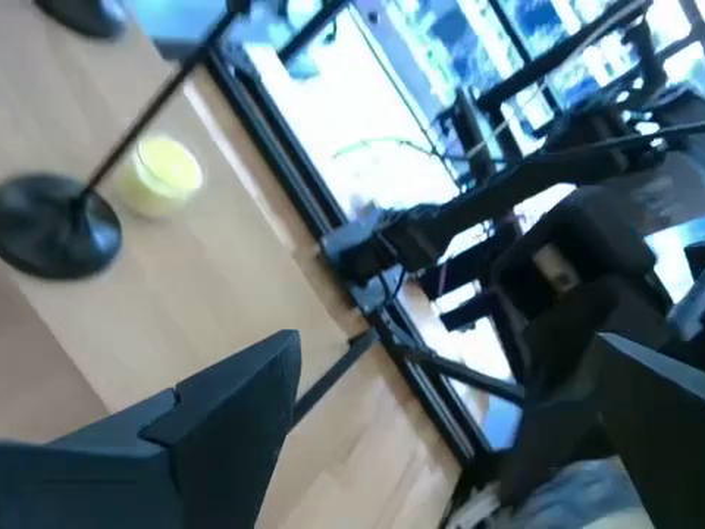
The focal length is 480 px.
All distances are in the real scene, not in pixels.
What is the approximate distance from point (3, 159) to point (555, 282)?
0.314 metres

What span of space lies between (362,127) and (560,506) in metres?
2.679

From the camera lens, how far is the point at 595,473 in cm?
13.7

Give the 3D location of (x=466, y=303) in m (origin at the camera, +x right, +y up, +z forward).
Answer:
(0.248, -0.085, 1.015)

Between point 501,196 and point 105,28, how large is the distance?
0.404m

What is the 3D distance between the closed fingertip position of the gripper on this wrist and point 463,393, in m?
0.731

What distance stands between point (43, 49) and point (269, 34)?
2366 millimetres

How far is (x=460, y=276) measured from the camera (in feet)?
3.359

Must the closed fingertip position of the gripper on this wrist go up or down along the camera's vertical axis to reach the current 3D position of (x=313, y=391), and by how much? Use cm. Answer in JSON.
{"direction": "down", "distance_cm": 7.1}

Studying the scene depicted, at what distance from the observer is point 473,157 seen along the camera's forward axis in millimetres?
1020

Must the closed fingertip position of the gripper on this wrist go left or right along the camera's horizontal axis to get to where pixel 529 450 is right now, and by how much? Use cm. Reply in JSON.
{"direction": "right", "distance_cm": 3.8}

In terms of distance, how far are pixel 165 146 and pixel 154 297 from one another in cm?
10.3

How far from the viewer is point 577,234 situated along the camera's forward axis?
0.166 m

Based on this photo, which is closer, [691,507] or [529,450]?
[691,507]

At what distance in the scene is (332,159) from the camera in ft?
2.646

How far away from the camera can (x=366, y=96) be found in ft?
9.427

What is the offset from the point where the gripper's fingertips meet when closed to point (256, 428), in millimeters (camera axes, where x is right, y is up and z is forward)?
(-37, -8, -24)

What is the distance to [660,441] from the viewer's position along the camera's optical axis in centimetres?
7.6

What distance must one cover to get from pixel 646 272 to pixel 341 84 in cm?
274.9

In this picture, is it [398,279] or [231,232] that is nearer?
[231,232]

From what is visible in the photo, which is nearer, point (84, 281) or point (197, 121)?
point (84, 281)

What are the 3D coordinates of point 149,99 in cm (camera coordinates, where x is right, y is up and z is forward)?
(-16.1, 13.2, 39.7)

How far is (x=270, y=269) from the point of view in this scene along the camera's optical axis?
411 mm

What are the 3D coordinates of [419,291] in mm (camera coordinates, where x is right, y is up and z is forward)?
(118, -47, 825)

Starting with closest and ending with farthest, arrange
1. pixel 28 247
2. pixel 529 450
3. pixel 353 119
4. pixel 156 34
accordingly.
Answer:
pixel 529 450 → pixel 28 247 → pixel 156 34 → pixel 353 119

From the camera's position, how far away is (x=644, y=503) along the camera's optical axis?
0.081 metres

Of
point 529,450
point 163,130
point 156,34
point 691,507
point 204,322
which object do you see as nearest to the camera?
point 691,507
